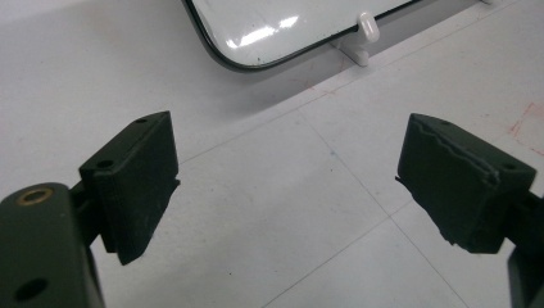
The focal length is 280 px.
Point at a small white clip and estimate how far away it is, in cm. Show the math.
Position in the image: (352, 42)
Edges: (348, 55), (376, 27)
Size in pixels = sqrt((376 - 348)**2 + (55 - 27)**2) = 40 px
True size ~ 3.1 cm
Distance from the camera = focal length * true size / size in pixels = 280 * 3.1 / 40 = 21.7 cm
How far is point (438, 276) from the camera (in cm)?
14.1
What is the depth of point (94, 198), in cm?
6.9
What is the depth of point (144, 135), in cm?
8.0
